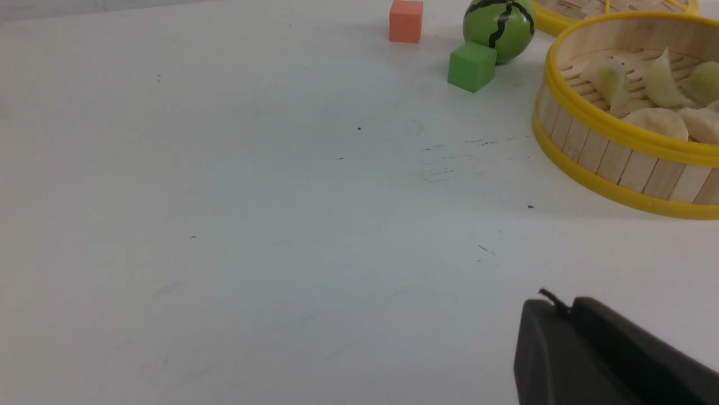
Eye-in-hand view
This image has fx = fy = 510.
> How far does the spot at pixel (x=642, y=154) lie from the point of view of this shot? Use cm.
37.1cm
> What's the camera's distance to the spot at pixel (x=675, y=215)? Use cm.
39.3cm
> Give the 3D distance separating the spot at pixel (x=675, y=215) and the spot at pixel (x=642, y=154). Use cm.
6.2cm
